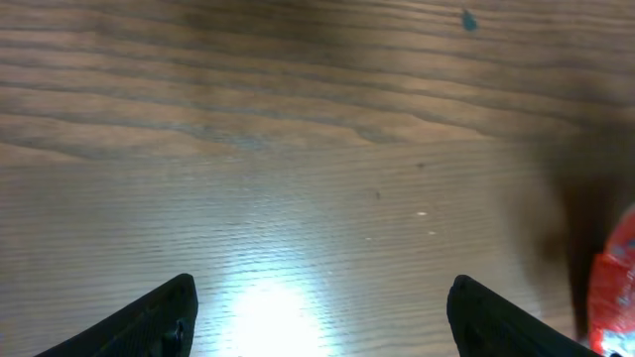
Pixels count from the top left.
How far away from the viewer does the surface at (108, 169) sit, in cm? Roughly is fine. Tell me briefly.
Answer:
The surface at (108, 169) has a depth from the camera of 19 cm.
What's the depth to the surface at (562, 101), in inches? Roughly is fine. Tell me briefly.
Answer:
Relative to the camera, the surface at (562, 101) sits at a depth of 10 in.
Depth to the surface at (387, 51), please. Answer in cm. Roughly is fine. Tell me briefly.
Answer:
In this image, the depth of the surface at (387, 51) is roughly 21 cm.
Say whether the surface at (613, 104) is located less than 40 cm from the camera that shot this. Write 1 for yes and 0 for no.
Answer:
1
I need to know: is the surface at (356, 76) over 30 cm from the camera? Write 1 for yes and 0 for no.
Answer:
0
